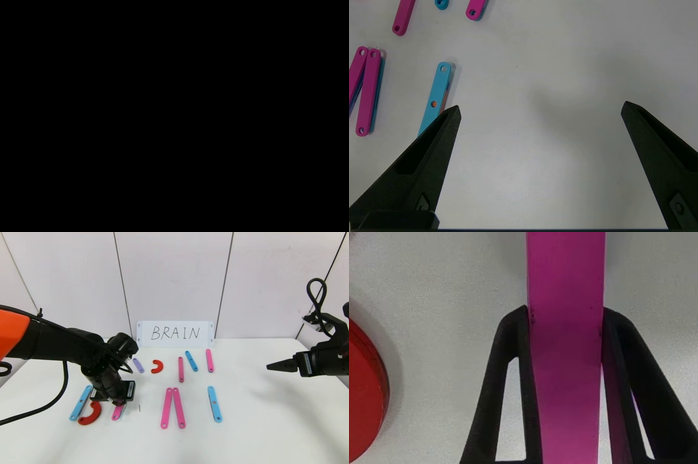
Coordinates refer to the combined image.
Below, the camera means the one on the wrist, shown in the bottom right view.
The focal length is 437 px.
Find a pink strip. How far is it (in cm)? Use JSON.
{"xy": [566, 236], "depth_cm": 10.7}
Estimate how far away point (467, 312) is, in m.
0.137
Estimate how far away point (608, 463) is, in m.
0.167
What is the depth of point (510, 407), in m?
0.154
